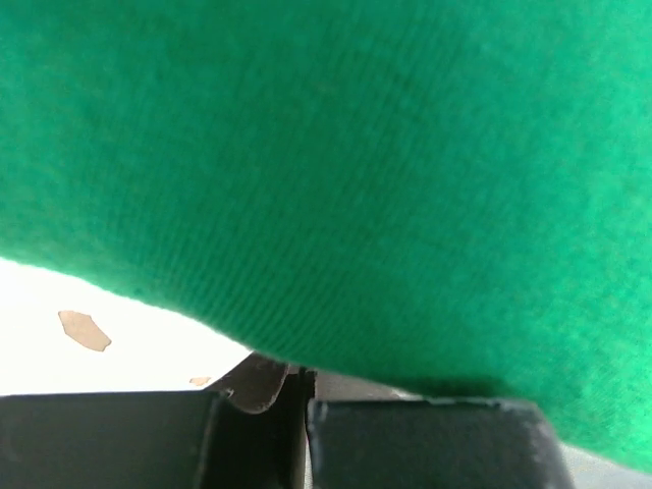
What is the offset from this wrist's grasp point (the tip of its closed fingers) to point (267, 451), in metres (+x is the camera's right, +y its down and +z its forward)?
(0.000, 0.002, -0.098)

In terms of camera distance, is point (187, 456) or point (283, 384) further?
point (283, 384)

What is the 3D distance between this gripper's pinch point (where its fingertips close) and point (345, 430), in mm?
117

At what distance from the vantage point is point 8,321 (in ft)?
0.460

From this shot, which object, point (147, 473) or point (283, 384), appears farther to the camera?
point (283, 384)

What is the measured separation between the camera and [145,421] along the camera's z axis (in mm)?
32

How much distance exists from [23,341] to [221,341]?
71 millimetres

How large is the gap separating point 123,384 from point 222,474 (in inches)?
5.62

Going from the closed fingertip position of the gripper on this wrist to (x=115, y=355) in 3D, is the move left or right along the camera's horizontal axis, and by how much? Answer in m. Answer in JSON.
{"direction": "left", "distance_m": 0.075}

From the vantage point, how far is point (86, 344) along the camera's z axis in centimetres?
14.7

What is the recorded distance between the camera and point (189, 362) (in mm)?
155

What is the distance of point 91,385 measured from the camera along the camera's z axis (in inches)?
6.09

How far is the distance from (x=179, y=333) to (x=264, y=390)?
0.292 ft

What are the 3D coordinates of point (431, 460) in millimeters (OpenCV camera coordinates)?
(8, 16, 30)

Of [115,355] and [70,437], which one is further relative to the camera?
[115,355]

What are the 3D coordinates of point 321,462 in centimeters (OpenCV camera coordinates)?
(-0.1, 1.7, 3.0)

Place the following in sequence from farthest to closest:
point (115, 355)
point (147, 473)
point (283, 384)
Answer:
1. point (115, 355)
2. point (283, 384)
3. point (147, 473)

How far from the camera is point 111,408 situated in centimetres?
3.3

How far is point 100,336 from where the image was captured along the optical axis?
14.7 centimetres

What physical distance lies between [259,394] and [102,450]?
4.2 centimetres

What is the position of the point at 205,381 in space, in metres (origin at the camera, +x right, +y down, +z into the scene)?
(-0.052, 0.054, 0.160)

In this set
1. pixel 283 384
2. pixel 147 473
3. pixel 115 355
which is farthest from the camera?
pixel 115 355

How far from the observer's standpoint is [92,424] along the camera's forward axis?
0.104 ft

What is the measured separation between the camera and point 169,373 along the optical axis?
0.513 feet
